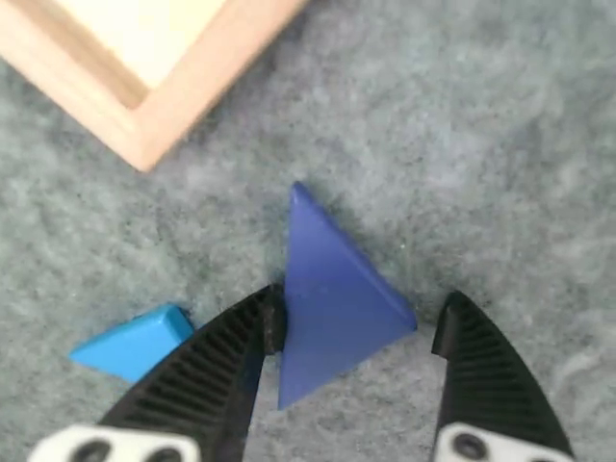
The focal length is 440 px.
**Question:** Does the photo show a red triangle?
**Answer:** no

**Question:** I'd like to know which is nearer the camera: the dark blue triangle or the point at (413, 410).
**Answer:** the dark blue triangle

